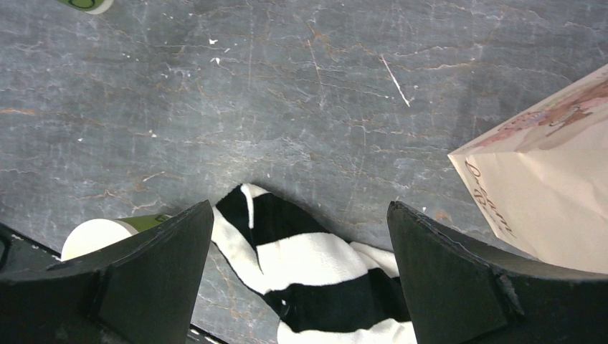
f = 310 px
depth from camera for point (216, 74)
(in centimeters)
Point (216, 74) lies at roughly 39 centimeters from the camera.

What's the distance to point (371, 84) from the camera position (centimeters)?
The distance from the camera to point (371, 84) is 37 centimeters.

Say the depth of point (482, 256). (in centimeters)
From the viewpoint of this photo, point (482, 256) is 8 centimeters away.

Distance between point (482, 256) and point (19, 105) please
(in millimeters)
The distance from point (482, 256) to point (19, 105) is 580 millimeters.

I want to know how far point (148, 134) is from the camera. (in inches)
The estimated depth of point (148, 134) from the camera is 16 inches.

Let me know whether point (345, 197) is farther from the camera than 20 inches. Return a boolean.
false

